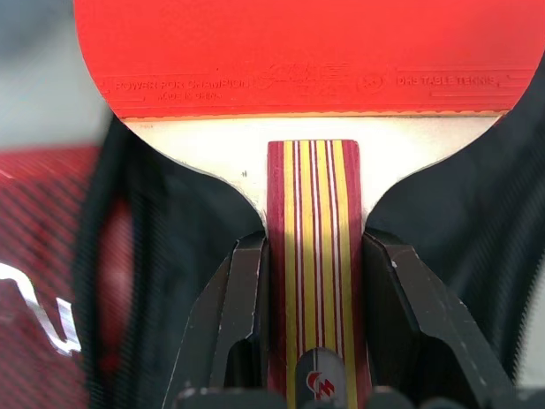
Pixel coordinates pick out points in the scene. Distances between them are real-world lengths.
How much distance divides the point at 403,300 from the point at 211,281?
0.127ft

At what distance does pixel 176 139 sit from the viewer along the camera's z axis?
10.0cm

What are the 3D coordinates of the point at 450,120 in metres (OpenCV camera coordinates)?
(0.051, -0.024, 0.099)

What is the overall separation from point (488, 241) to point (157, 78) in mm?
114

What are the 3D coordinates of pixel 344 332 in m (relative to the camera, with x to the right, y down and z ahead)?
(0.017, 0.030, 0.082)

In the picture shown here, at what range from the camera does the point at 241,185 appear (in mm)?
97

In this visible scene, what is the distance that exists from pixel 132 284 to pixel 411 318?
0.098m

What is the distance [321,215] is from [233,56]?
5.1 cm

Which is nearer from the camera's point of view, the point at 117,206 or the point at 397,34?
the point at 397,34

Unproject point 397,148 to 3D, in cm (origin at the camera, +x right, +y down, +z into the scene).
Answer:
(3.5, -1.6, 9.8)

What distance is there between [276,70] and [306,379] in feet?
0.264

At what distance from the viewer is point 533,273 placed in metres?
0.109

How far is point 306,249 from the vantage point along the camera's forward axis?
86 millimetres

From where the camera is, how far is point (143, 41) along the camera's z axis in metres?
0.097

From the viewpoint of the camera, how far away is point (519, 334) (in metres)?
0.105

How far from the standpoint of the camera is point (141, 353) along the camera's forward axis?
120mm

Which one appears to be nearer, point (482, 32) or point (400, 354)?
point (400, 354)

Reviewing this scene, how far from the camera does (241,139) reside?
0.099m

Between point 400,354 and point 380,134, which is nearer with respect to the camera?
point 400,354

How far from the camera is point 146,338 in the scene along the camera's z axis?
120 millimetres

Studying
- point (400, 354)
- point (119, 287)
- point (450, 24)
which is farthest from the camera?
point (119, 287)

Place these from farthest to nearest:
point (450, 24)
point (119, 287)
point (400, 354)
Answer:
point (119, 287)
point (450, 24)
point (400, 354)

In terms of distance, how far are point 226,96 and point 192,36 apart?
19 mm
